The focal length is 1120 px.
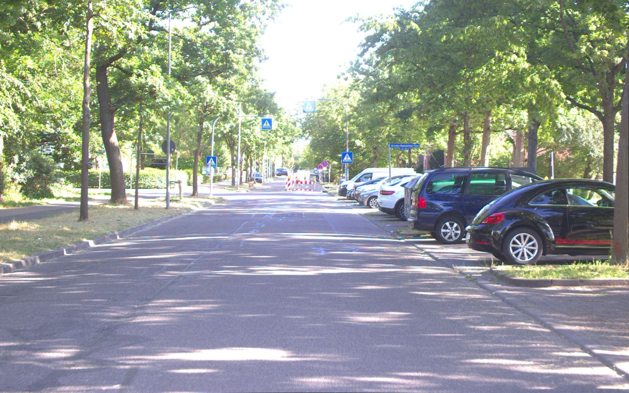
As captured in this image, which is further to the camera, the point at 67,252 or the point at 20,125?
the point at 20,125

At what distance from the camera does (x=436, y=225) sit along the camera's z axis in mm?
25622

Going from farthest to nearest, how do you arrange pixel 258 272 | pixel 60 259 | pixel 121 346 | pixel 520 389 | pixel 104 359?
pixel 60 259 → pixel 258 272 → pixel 121 346 → pixel 104 359 → pixel 520 389

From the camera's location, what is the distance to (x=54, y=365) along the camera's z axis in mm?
9113

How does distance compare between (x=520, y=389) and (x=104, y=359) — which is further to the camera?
(x=104, y=359)

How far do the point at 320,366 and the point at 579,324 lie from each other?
148 inches

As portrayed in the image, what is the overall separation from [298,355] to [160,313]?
3390mm

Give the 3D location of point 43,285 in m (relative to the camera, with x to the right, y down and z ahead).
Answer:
(-3.88, 1.33, 16.17)

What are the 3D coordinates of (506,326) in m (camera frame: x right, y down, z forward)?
(1.99, 1.35, 11.47)

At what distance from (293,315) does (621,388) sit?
4.70m

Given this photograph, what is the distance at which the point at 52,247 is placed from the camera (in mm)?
23097

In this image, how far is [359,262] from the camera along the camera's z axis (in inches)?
774

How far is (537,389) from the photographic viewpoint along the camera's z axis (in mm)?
8090

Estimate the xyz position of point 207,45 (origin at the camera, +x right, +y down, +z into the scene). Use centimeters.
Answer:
(-458, -636, 4892)

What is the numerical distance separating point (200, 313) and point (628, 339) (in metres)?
4.64

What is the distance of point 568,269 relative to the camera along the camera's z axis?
17486 mm

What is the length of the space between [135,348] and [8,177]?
40.3m

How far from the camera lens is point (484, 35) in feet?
93.4

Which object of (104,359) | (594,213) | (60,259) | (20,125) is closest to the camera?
(104,359)

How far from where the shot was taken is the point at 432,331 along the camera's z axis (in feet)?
36.3

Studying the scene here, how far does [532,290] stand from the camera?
15131 millimetres

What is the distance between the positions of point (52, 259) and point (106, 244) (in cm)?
527

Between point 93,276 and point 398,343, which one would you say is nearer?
point 398,343
